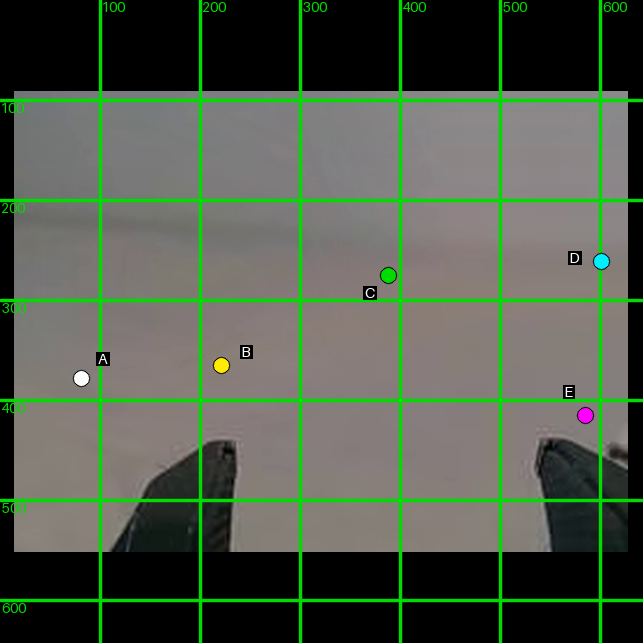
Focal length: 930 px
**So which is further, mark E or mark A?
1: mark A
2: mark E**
1

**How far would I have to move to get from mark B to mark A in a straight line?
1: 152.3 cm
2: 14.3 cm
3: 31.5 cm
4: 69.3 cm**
2

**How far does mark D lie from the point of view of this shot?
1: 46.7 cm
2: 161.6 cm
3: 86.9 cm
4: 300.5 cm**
3

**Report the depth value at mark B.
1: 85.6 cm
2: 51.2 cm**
1

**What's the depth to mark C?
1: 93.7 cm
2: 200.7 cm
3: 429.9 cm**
1

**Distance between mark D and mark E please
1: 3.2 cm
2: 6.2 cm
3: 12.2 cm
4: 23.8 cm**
4

